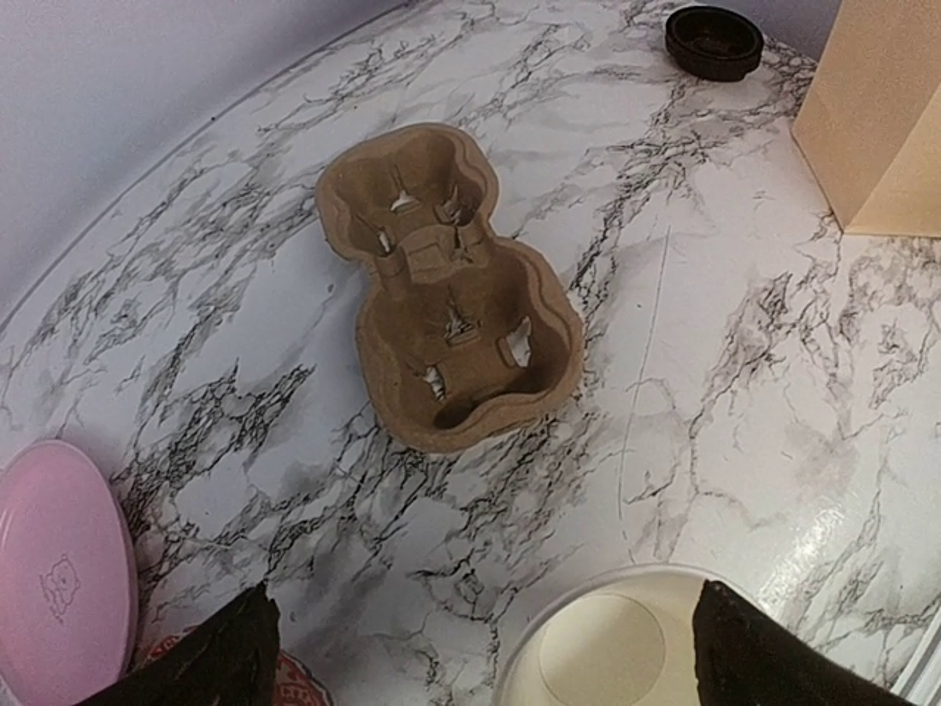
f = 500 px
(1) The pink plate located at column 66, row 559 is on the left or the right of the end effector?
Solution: left
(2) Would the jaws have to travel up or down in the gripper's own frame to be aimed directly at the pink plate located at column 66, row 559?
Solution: down
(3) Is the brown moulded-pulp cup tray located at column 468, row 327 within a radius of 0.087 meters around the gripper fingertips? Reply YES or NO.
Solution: NO.
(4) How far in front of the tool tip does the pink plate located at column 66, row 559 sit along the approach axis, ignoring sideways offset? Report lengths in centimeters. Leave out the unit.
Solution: 10.2
